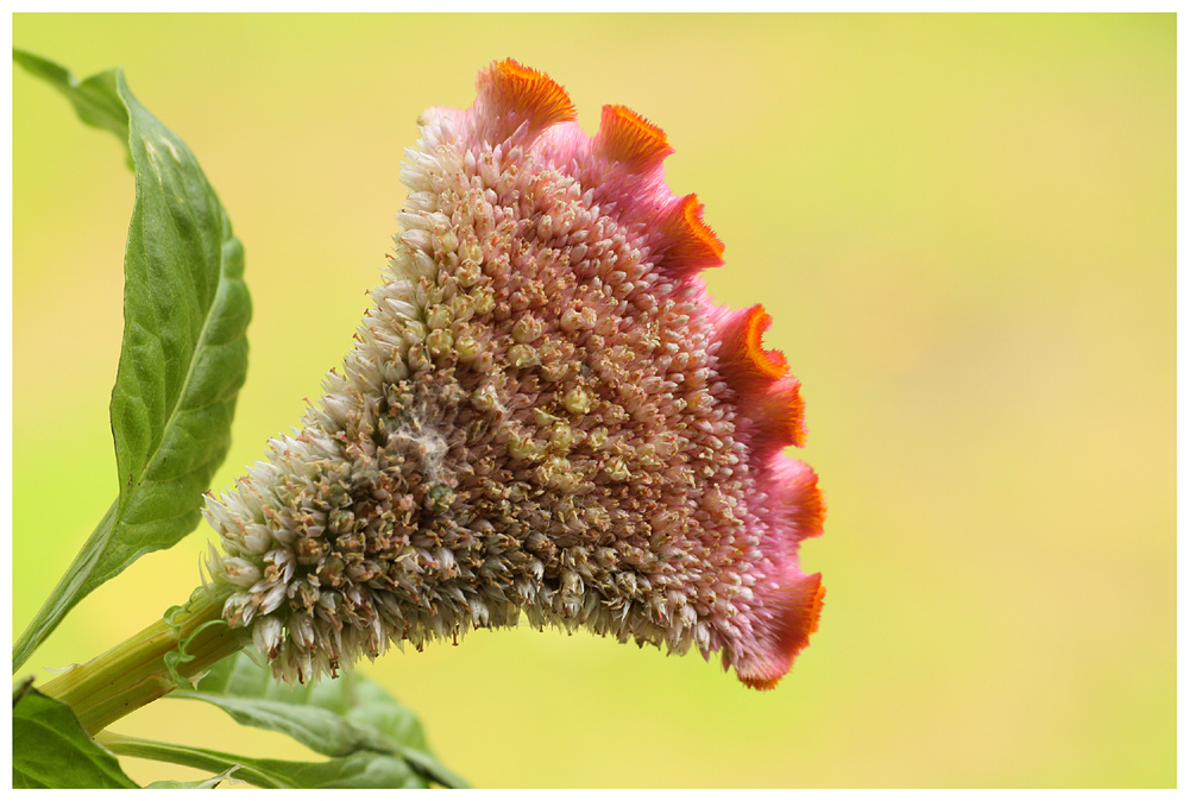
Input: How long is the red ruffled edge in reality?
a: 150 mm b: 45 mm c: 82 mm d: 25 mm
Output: c
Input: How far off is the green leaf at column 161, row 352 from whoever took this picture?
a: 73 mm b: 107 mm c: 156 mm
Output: c
